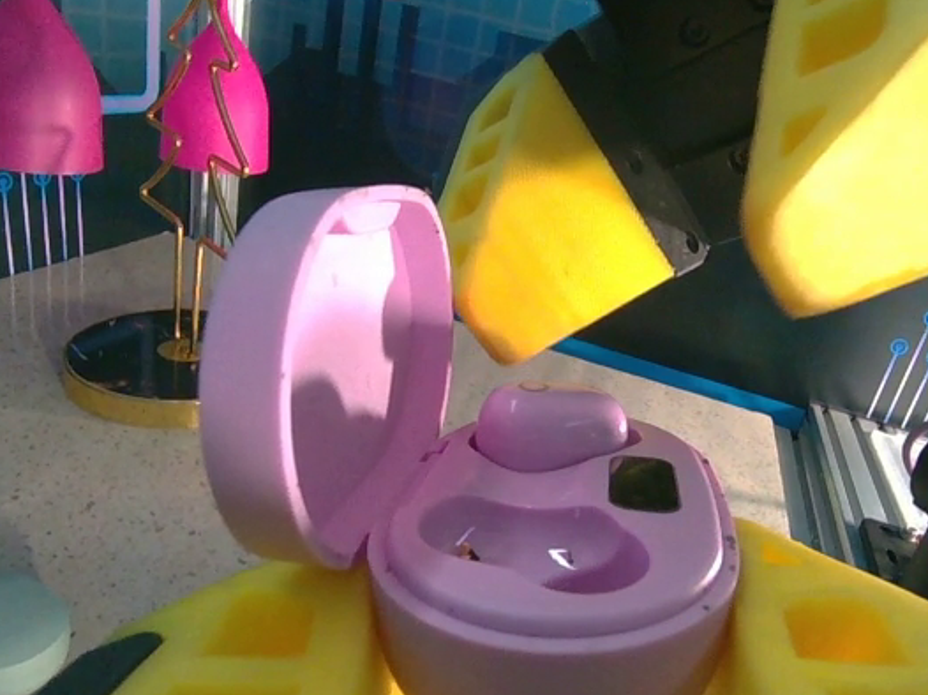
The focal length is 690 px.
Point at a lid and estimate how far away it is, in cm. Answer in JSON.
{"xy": [325, 369], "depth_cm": 7.9}
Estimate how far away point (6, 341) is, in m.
0.52
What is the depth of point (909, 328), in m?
0.69
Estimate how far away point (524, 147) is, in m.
0.13
